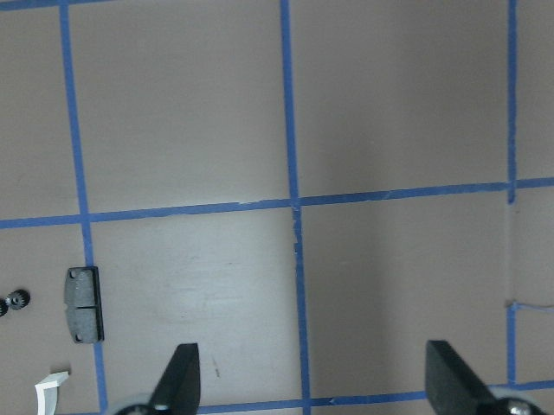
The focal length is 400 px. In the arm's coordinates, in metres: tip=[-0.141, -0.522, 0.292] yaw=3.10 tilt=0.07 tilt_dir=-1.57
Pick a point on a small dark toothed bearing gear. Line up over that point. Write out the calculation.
Small dark toothed bearing gear: pixel (18, 300)
Where the gripper would land: (293, 248)
Gap right in the image ≈ -0.314 m
Gap up in the image ≈ -0.051 m
Image right, in the arm's axes = (cos(yaw), sin(yaw)) = (cos(3.10), sin(3.10)) = (-0.999, 0.042)
Image up, in the arm's axes = (-sin(yaw), cos(yaw)) = (-0.042, -0.999)
Move = gap right × image right + gap up × image up = -0.314 × (-0.999, 0.042) + (-0.051) × (-0.042, -0.999) = (0.316, 0.038) m
Goal = tip + move = (-0.141, -0.522) + (0.316, 0.038) = (0.175, -0.484) m
Length of the move = √(0.316² + 0.038²) = 0.318 m
Lined up to begin with (within 0.02 m)? 0.318 ≥ 0.02, so no
